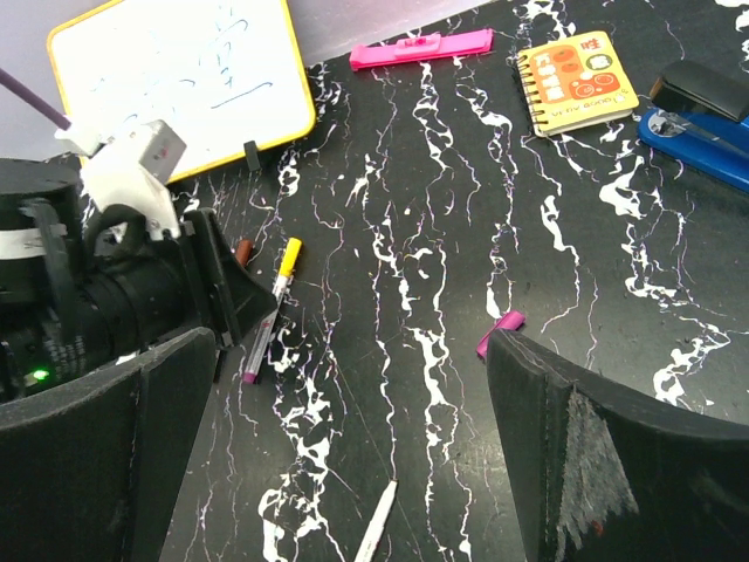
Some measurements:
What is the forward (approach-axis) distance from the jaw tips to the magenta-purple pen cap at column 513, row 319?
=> 10.8 centimeters
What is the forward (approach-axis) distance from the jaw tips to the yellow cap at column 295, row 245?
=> 22.5 centimeters
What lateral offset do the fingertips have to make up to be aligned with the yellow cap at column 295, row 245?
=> left: 6.3 centimeters
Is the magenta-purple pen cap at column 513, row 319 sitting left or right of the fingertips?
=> right
